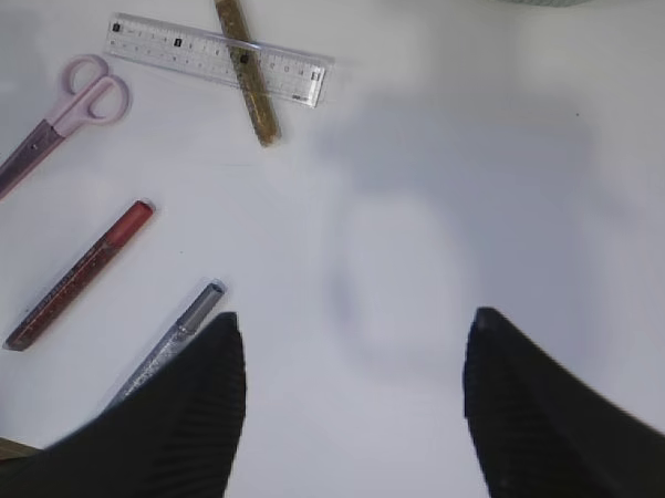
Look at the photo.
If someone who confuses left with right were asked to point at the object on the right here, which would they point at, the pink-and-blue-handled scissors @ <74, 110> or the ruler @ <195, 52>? the pink-and-blue-handled scissors
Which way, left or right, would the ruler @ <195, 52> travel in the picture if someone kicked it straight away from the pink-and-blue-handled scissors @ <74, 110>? right
